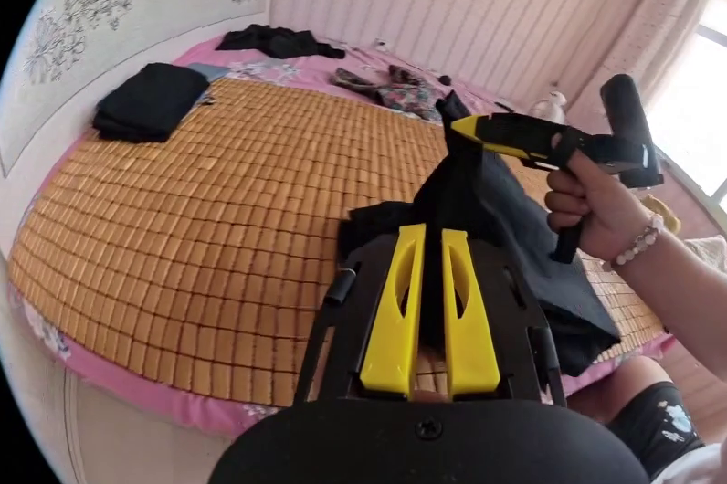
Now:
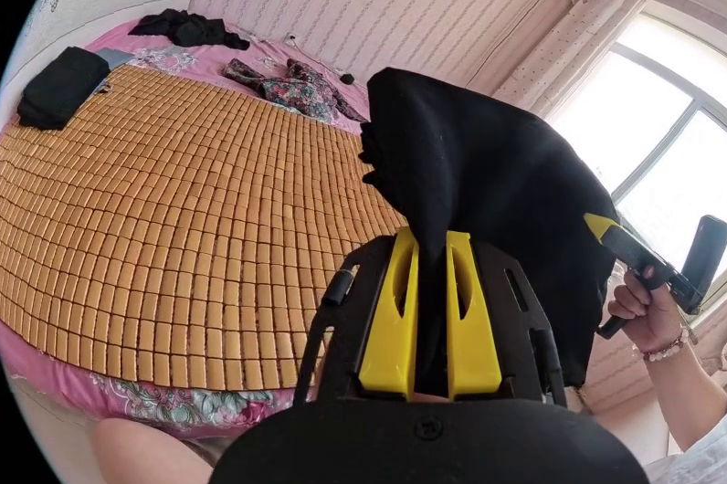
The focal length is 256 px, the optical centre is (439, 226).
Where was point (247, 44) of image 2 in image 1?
[342, 53]
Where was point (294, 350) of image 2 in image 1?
hidden
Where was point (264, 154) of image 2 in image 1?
[403, 162]
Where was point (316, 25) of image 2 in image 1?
[404, 29]
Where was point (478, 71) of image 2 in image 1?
[568, 63]
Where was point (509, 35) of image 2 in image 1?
[594, 23]
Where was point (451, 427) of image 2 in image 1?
on the gripper
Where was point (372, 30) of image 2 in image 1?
[460, 30]
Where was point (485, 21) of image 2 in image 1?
[569, 11]
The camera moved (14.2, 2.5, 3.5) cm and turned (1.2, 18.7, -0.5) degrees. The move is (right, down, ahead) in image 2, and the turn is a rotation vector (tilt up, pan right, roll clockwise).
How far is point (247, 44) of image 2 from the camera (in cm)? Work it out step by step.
Same point in image 1: (342, 53)
Lens distortion: too large to triangulate
Estimated depth ≈ 87.1 cm
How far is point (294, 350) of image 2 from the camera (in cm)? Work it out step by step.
Same point in image 1: hidden, so can't triangulate
Estimated depth ≈ 29.8 cm
